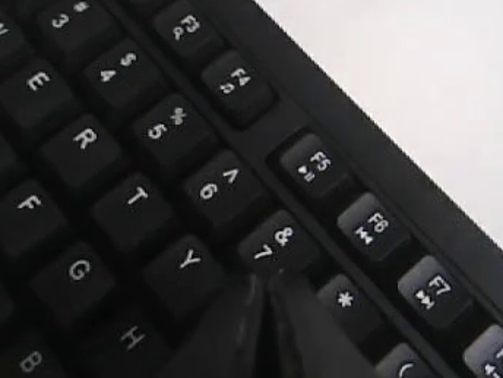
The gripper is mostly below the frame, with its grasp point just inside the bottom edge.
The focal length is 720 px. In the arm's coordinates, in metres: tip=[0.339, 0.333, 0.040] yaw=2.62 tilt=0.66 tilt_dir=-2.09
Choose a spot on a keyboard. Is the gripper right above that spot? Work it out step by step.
Keyboard: at (56, 131)
Going straight down, the gripper lands at: (258, 370)
Offset right in the image ≈ -0.049 m
Offset up in the image ≈ 0.054 m
Image right, in the arm's axes = (cos(yaw), sin(yaw)) = (cos(2.62), sin(2.62)) = (-0.867, 0.498)
Image up, in the arm's axes = (-sin(yaw), cos(yaw)) = (-0.498, -0.867)
Move = offset right × image right + offset up × image up = -0.049 × (-0.867, 0.498) + 0.054 × (-0.498, -0.867) = (0.016, -0.071) m
Target = tip + move = (0.339, 0.333) + (0.016, -0.071) = (0.355, 0.262) m
Length of the move = √(0.016² + (-0.071)²) = 0.073 m
Lined up (within 0.02 m)? 0.073 ≥ 0.02, so no
